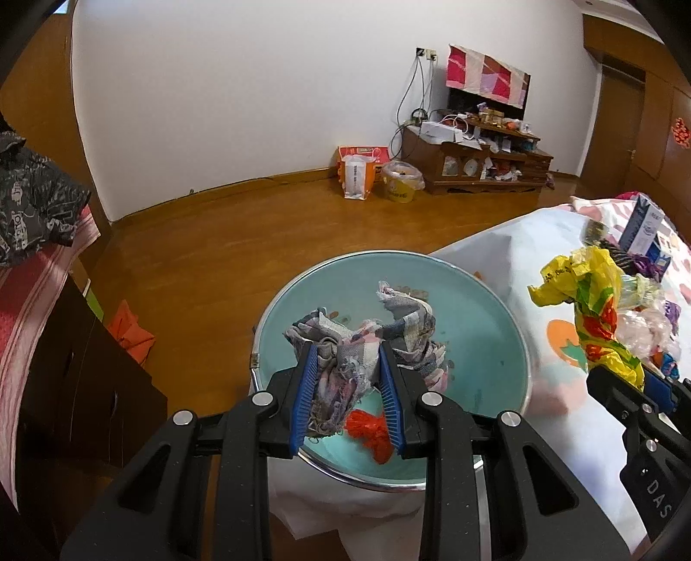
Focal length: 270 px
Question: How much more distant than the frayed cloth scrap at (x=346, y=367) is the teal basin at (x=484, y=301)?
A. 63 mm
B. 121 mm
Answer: B

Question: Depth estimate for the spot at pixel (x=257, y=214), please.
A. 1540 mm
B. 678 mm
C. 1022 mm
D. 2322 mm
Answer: A

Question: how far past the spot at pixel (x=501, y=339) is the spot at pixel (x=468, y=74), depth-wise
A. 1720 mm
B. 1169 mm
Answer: B

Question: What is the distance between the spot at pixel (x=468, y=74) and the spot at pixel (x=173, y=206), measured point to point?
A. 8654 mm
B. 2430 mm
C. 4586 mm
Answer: B

